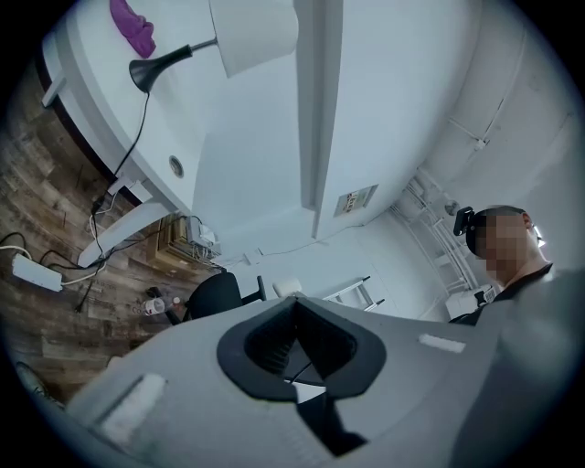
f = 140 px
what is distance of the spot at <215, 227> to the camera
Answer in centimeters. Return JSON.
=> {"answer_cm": 117.7}
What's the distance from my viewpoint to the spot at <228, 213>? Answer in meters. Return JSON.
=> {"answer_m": 1.125}
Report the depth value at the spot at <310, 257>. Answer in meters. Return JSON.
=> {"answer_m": 1.922}
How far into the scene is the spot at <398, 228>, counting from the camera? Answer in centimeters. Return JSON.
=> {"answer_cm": 214.3}
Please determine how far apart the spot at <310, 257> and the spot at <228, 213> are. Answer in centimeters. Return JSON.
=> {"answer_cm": 124.1}
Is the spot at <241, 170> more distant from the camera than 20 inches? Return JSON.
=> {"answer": true}
